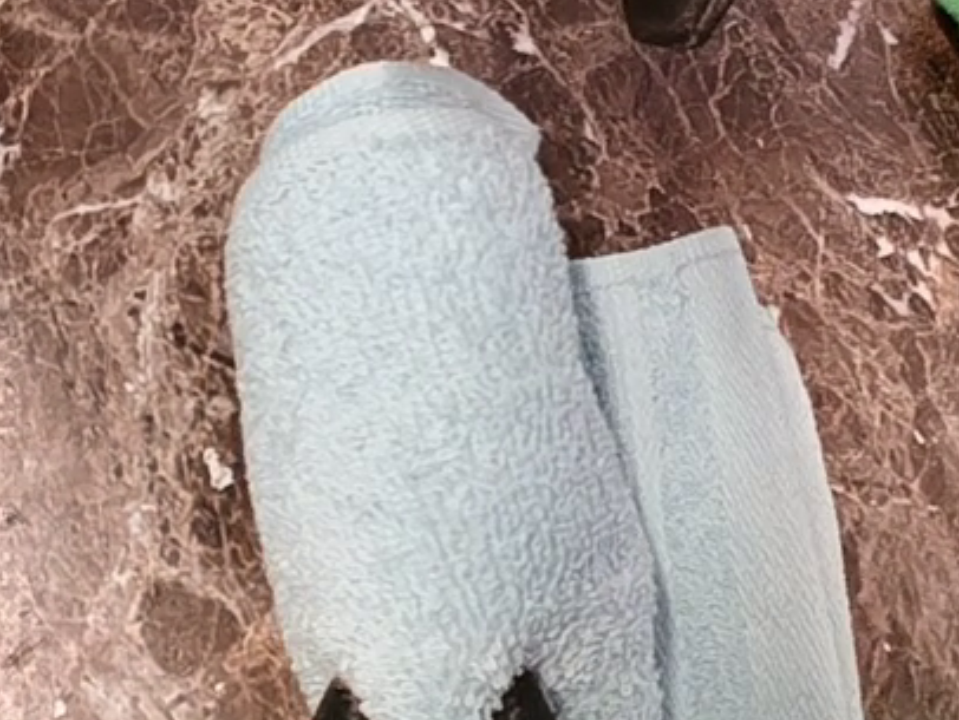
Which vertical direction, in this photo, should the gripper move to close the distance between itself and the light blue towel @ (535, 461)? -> up
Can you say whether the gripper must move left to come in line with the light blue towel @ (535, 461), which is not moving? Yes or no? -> no
